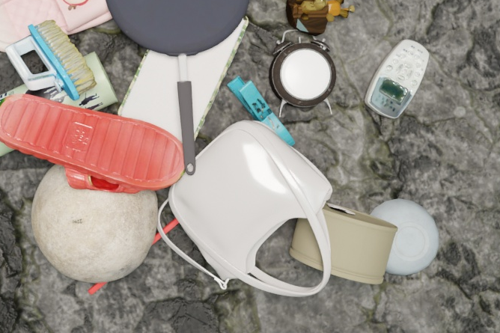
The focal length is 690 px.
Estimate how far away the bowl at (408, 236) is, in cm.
94.7
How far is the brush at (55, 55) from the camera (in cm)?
86.7
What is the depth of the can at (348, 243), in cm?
90.1
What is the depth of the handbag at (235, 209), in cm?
87.7
